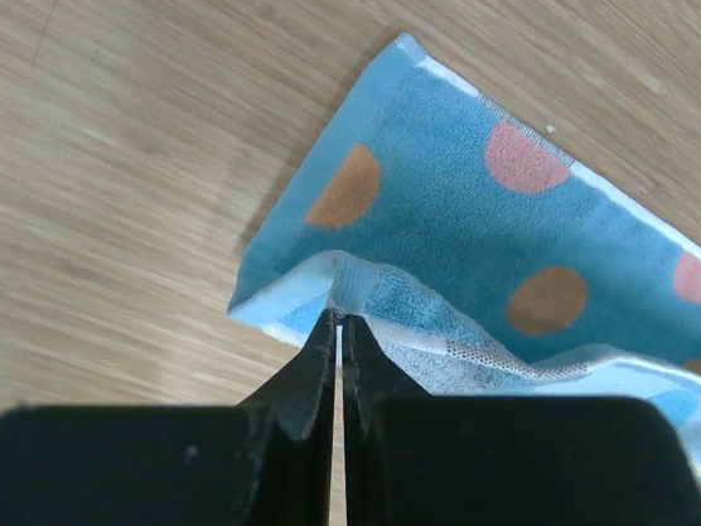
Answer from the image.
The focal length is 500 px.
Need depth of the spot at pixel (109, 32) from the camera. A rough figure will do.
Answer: 0.18 m
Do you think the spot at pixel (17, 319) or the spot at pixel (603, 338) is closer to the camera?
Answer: the spot at pixel (17, 319)
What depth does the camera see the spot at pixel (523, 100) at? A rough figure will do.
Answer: 0.21 m
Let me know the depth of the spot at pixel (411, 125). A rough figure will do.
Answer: 0.21 m
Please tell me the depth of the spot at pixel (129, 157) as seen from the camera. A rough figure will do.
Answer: 0.20 m
